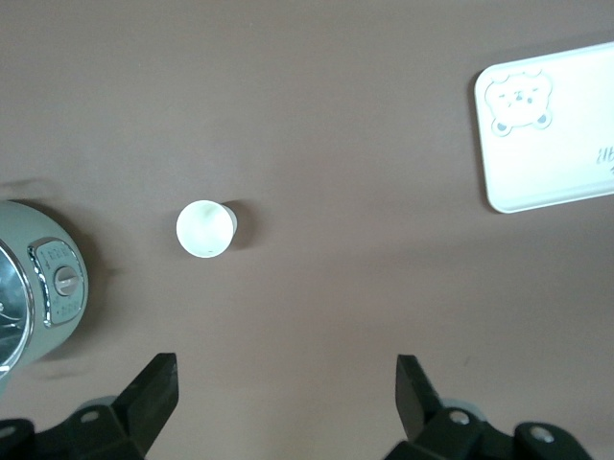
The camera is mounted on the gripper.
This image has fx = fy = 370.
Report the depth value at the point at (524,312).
About 0.601 m.
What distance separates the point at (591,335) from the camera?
Roughly 0.608 m.
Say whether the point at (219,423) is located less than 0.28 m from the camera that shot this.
No
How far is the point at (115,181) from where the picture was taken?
It's roughly 0.566 m from the lens.
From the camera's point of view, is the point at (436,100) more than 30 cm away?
Yes
